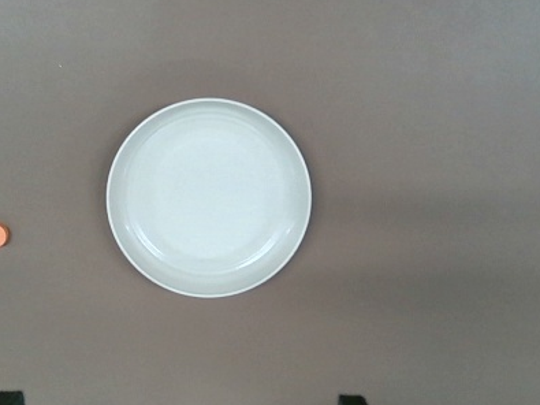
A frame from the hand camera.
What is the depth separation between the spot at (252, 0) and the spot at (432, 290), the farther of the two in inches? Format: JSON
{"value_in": 3.3}
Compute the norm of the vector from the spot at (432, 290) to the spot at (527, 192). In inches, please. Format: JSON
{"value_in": 5.5}
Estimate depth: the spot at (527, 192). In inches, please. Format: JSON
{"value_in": 22.4}
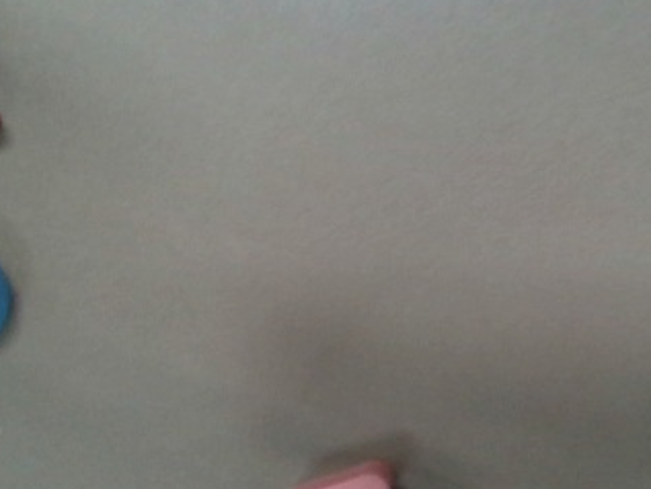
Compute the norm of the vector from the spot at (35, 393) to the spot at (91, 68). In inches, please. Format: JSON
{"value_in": 2.9}
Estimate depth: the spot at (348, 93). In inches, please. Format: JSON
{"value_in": 6.4}
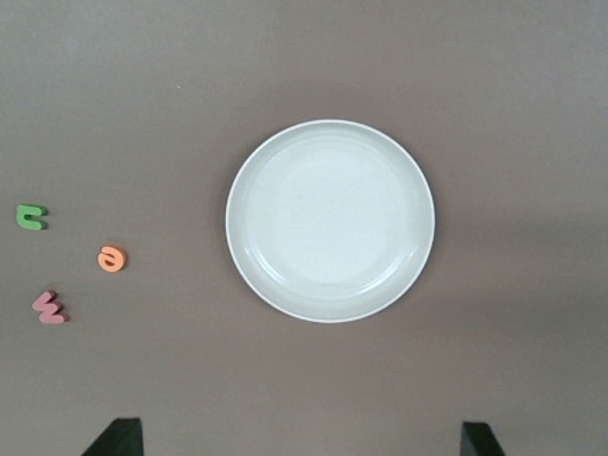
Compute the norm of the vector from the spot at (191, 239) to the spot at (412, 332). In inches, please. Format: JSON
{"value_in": 9.7}
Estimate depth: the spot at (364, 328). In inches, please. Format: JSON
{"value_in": 22.2}
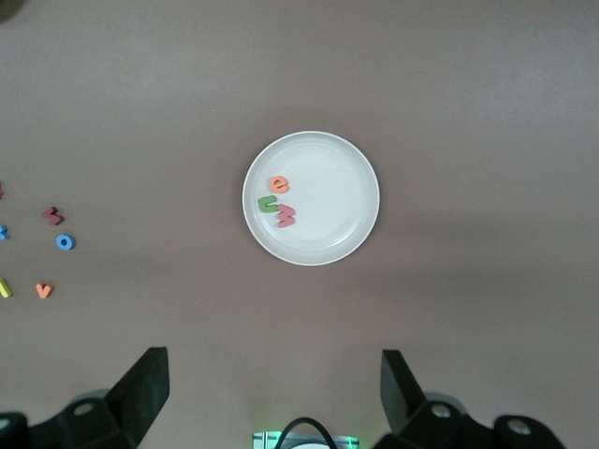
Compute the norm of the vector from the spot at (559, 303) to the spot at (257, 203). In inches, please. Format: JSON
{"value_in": 20.1}
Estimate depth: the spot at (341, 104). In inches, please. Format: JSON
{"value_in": 20.3}
